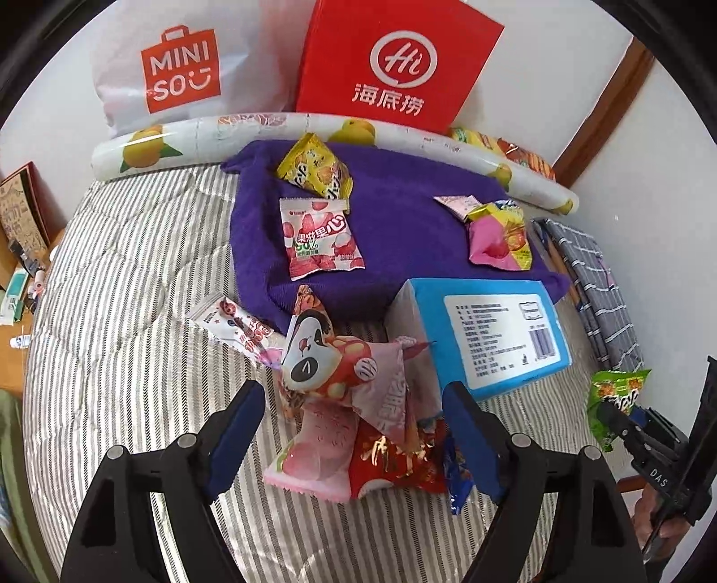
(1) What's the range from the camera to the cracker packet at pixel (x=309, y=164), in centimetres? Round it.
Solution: That's 24 centimetres.
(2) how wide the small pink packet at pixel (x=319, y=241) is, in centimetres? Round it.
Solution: Approximately 5 centimetres.
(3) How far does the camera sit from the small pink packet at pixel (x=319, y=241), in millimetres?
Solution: 217 millimetres or so.
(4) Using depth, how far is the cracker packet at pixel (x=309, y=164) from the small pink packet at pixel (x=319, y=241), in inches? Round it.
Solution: 3 inches or so.
